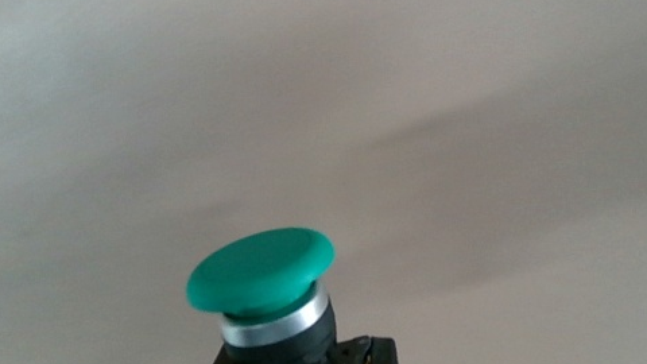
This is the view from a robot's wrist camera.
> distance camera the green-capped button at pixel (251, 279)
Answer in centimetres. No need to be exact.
13 centimetres.
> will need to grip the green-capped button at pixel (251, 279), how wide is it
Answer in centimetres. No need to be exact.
4 centimetres.
